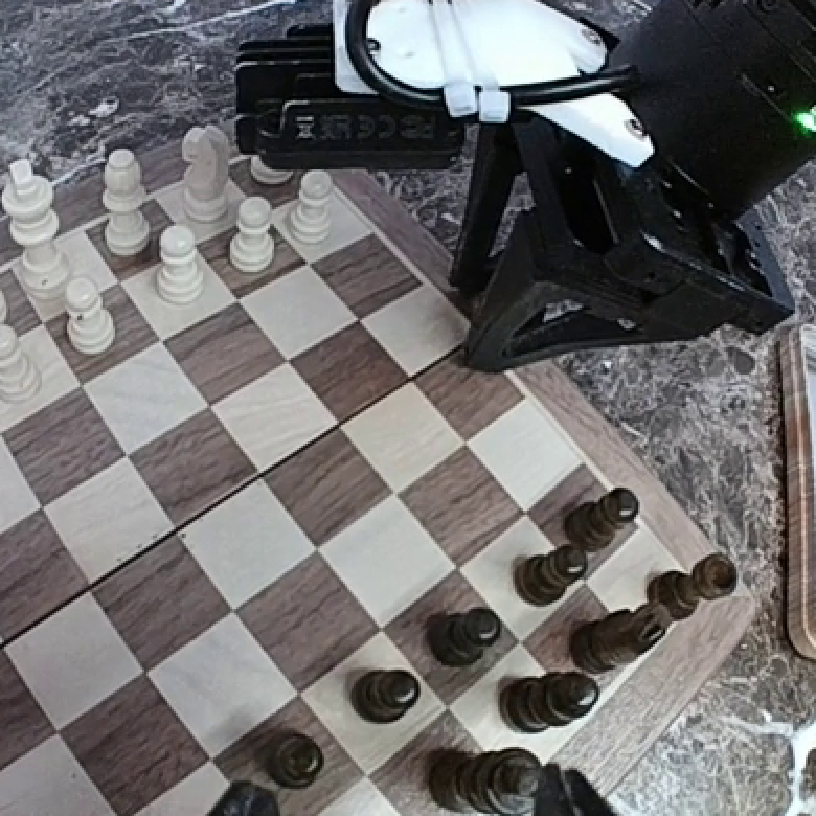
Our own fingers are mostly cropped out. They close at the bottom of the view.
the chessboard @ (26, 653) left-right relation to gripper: left
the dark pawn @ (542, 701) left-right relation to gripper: right
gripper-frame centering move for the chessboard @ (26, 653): left by 105 mm, down by 41 mm
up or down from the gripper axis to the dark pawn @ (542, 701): down
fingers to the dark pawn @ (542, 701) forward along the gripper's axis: 67 mm
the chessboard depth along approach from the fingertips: 72 mm
